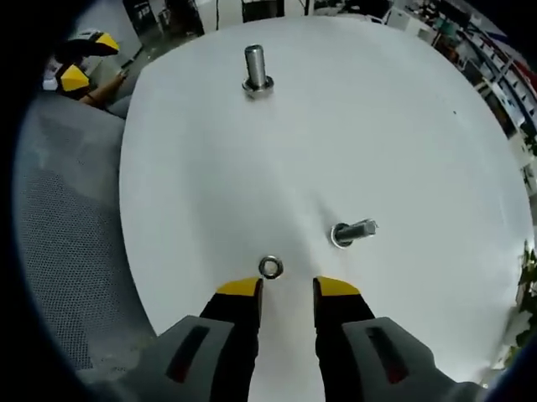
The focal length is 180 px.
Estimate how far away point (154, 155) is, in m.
0.17
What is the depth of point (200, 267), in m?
0.14
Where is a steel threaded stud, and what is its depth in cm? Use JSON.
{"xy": [256, 69], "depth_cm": 14.9}
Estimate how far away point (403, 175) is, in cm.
15.6
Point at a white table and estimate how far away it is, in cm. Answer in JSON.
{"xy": [403, 126], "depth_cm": 17.6}
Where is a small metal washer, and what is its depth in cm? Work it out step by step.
Location: (269, 267)
Endpoints: (258, 267), (284, 267)
Size in pixels = 284 - 258 = 26 px
Actual size ≈ 2.0 cm
Depth = focal length × actual size / size in pixels = 180 × 2.0 / 26 = 13.8 cm
